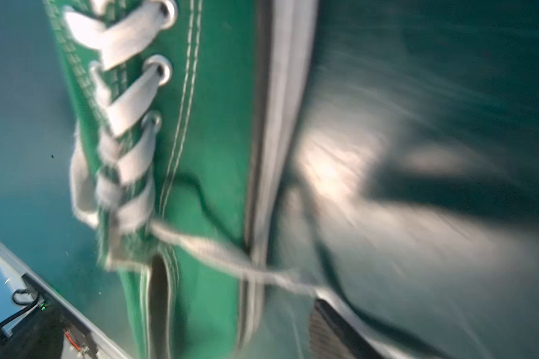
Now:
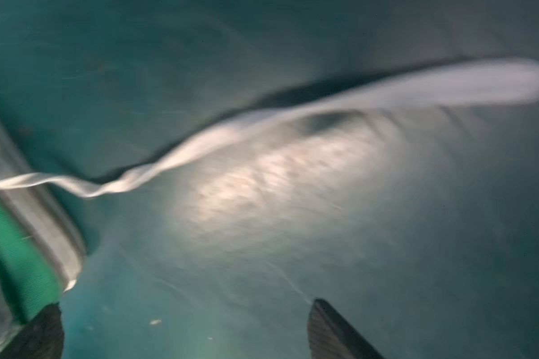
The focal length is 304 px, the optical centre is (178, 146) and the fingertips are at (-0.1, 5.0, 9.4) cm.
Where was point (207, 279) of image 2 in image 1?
out of view
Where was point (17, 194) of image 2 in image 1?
[257, 288]
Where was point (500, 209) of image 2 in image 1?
out of view
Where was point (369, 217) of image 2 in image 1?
out of view
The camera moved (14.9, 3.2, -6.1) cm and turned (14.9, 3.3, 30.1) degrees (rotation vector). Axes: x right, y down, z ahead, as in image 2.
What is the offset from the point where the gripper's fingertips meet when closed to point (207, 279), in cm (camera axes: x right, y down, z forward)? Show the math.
Same point in image 1: out of view, so can't triangulate
Depth by eye ≈ 18.7 cm
Right of the camera ≈ 1.8 cm
Down from the camera ≈ 7.7 cm
From the fingertips = (right, down, depth) - fingertips = (1.8, 7.7, 18.7) - (-0.1, 5.0, 9.4) = (1.9, 2.7, 9.3) cm
Would the fingertips close on that exact spot? no
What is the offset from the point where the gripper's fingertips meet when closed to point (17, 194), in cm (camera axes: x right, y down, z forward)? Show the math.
Same point in image 1: (257, 288)
Lens distortion: small
With the camera's turn undone = (257, 288) rotated by (-14.9, -3.3, -30.1) degrees = (339, 325)
Disparity in x = 339 - 17 = 322 px
Pixels from centre = 339 - 178 = 161 px
Depth = (focal length · move right - pixels from centre · move ahead) / disparity = (304 · 14.9 - 161 · (-6.1)) / 322 = (4529.6 - (-982.1)) / 322 = 5511.7 / 322 = 17.1 cm
Right of the camera ≈ -9.1 cm
Down from the camera ≈ 2.5 cm
From the fingertips = (right, down, depth) - fingertips = (-9.1, 2.5, 17.1) - (-0.1, 5.0, 9.4) = (-9.0, -2.5, 7.7) cm
Would the fingertips close on that exact spot? no
